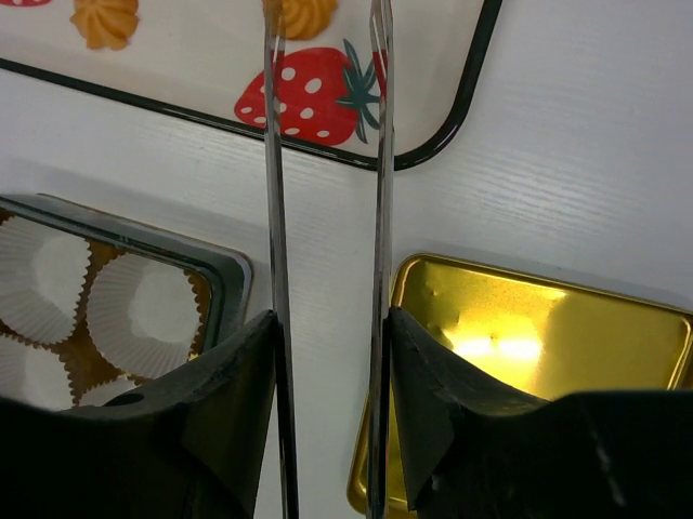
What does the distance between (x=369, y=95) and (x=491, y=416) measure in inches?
8.90

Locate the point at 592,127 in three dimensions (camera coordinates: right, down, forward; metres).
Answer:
(0.130, -0.072, 0.225)

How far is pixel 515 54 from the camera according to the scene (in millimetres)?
225

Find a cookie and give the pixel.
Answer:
[301,13]

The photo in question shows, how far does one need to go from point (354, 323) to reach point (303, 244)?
0.058m

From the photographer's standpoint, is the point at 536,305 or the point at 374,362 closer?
the point at 536,305

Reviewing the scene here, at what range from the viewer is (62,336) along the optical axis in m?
0.266

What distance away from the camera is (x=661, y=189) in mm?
225

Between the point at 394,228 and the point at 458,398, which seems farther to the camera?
the point at 394,228

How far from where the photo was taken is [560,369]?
24.8cm

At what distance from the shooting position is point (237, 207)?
10.42 inches

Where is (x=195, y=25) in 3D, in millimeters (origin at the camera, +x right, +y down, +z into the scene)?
(-90, -139, 248)

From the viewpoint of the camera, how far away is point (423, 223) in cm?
24.8

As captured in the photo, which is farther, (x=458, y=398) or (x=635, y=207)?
(x=635, y=207)

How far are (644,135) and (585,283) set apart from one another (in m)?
0.084

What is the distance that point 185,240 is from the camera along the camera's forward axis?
10.28 inches

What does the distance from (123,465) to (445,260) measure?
21.4 centimetres

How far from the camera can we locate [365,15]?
23.2cm
